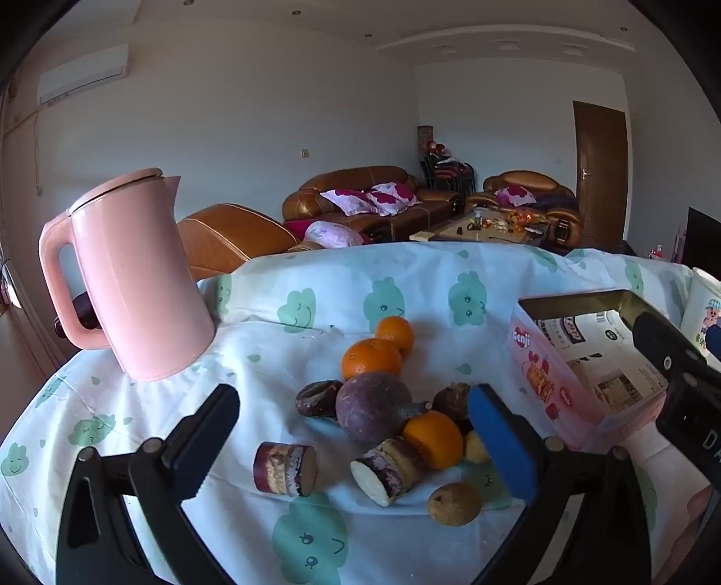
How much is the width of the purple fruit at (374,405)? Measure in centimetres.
4.6 centimeters
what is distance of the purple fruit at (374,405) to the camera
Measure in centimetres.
15.3 centimeters
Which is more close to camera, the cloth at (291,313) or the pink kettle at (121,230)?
The pink kettle
